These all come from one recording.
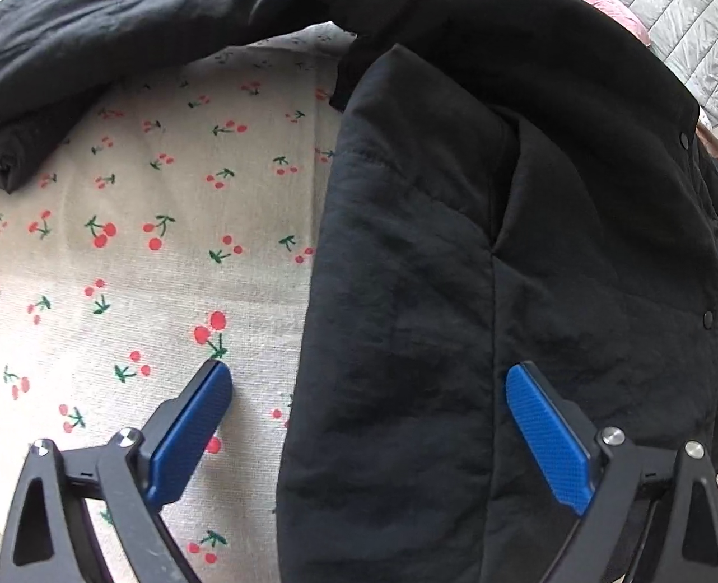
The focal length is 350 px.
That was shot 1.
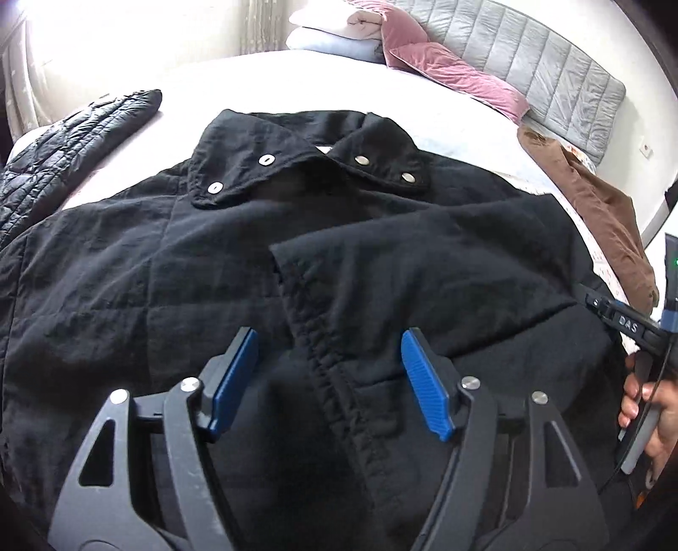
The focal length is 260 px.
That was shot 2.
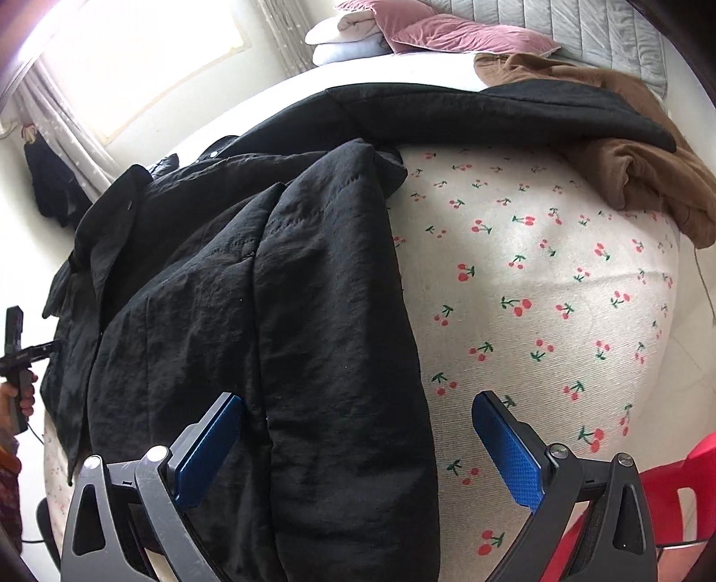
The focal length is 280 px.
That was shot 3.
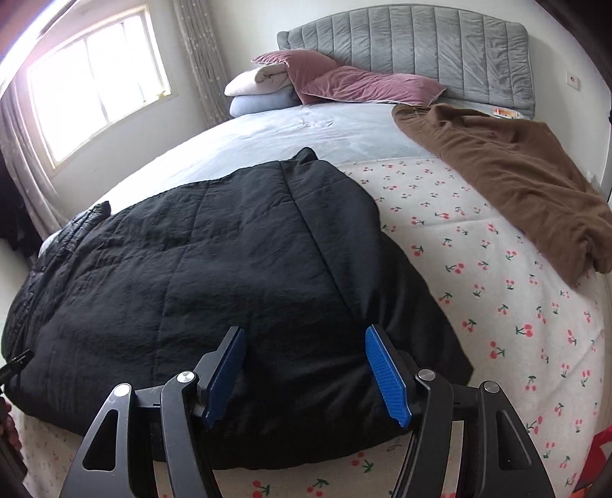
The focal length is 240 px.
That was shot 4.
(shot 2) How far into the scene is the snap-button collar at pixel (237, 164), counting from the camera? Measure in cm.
19.7 cm
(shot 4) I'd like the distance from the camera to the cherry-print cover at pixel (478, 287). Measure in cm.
15.9 cm
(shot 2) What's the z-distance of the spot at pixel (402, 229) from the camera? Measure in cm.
16.2 cm
